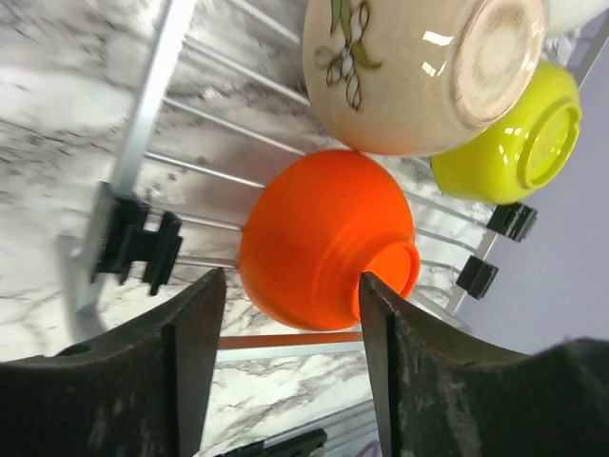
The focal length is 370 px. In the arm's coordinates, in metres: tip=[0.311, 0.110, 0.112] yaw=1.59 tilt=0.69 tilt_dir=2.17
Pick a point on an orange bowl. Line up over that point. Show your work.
Orange bowl: at (320, 238)
Going straight down, the gripper lands at: (200, 196)
Gap right in the image ~ 0.024 m
Gap up in the image ~ 0.005 m, ignoring height (the point only appears below the landing spot because of the viewpoint)
Image right, in the arm's axes = (cos(yaw), sin(yaw)) = (cos(1.59), sin(1.59)) = (-0.019, 1.000)
Image up, in the arm's axes = (-sin(yaw), cos(yaw)) = (-1.000, -0.019)
Move = gap right * image right + gap up * image up = 0.024 * (-0.019, 1.000) + 0.005 * (-1.000, -0.019) = (-0.005, 0.024) m
Target = tip + move = (0.311, 0.110) + (-0.005, 0.024) = (0.306, 0.134) m
Length of the move = sqrt((-0.005)**2 + 0.024**2) = 0.025 m
Lined up already (within 0.02 m)? 0.025 >= 0.02, so no
